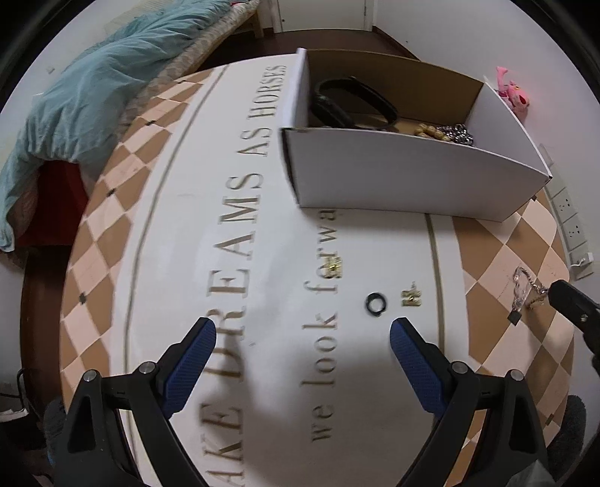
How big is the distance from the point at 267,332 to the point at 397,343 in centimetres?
7.4

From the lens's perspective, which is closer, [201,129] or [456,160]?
[456,160]

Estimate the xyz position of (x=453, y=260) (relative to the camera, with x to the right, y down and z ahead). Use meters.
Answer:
(0.106, 0.004, 0.136)

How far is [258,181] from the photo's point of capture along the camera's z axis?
6.64 inches

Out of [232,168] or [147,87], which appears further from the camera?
[147,87]

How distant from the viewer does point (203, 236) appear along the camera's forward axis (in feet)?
0.51

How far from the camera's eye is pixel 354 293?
134 millimetres

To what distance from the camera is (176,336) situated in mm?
132

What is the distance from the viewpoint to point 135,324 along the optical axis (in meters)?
0.14

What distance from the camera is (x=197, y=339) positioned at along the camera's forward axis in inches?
3.65

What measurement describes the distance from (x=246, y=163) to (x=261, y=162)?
0.01m

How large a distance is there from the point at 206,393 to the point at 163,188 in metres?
0.17

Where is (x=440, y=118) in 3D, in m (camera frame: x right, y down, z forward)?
(0.141, -0.138, 0.171)

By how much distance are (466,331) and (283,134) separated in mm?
160

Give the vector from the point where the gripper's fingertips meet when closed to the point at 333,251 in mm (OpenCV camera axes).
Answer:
(21, -37, 14)

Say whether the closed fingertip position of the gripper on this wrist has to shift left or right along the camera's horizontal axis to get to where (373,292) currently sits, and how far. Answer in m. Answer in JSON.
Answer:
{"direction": "right", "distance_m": 0.044}

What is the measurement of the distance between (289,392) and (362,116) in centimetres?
23.2

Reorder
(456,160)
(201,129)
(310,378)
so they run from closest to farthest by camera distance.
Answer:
(456,160)
(310,378)
(201,129)

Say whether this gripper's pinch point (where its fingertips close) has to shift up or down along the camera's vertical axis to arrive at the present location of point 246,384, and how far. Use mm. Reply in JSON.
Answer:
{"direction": "down", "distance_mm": 43}

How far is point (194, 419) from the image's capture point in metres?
0.11

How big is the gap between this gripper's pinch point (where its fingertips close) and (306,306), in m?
0.006

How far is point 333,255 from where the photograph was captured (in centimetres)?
14.4

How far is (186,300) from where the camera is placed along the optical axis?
14.0cm

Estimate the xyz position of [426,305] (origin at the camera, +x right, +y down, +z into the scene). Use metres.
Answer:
(0.079, 0.032, 0.128)

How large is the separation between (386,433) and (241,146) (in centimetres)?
24.5

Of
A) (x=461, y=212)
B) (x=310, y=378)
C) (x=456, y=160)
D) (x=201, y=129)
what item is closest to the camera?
(x=456, y=160)

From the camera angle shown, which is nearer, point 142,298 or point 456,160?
point 456,160
